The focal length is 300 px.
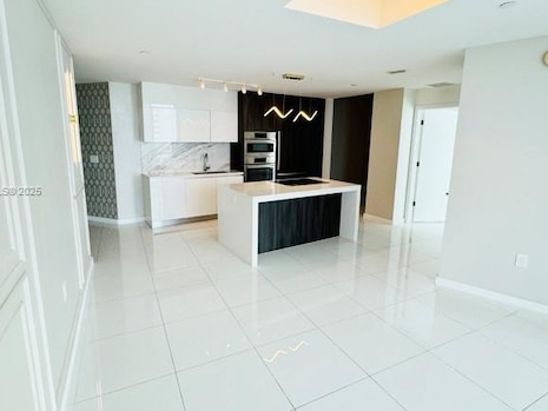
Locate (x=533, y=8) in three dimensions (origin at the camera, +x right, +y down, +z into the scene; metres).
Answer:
(1.76, -1.35, 2.05)

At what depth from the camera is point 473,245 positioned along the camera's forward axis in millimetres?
3178

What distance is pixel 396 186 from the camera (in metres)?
5.52

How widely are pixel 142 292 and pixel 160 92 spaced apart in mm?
3436

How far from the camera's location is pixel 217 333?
2453mm

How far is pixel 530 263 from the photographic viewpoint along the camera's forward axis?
9.57 ft

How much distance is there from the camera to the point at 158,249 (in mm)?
4235

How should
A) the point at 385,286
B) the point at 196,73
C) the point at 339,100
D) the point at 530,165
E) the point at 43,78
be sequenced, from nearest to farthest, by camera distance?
the point at 43,78
the point at 530,165
the point at 385,286
the point at 196,73
the point at 339,100

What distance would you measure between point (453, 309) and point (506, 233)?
2.93ft

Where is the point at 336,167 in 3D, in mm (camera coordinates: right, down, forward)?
(1443, -903, 7060)

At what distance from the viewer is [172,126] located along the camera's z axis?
5.17m

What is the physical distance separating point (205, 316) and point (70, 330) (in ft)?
3.31

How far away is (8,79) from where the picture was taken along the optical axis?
1.26m

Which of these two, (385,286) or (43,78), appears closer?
(43,78)

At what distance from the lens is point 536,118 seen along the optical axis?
2704 mm

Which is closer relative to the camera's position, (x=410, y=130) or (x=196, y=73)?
(x=196, y=73)

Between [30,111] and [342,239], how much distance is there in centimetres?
413

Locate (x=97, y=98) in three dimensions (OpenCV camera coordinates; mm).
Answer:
(-3015, -1833, 4942)

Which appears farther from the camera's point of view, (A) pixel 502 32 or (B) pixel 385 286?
(B) pixel 385 286

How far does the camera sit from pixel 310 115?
6768mm

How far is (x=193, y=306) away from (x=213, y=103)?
3927mm

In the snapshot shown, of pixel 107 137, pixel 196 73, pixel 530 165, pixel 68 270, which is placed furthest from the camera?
pixel 107 137

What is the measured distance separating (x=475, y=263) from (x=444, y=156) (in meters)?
3.02
